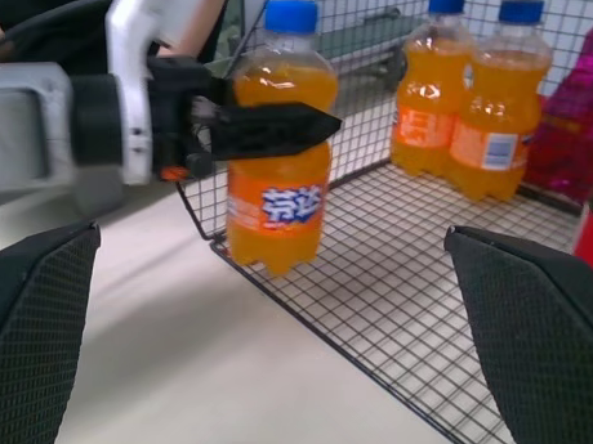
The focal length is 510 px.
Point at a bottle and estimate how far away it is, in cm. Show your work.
Position in the image: (494, 130)
Opposite edges: (471, 90), (539, 108)
Size in the image = √((539 − 471)² + (108 − 90)²) = 70 px
Actual size ≈ 5.4 cm
Depth = focal length × actual size / size in the image = 510 × 5.4 / 70 = 39.3 cm
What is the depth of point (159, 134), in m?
0.248
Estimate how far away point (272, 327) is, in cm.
31.7
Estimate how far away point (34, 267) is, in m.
0.073
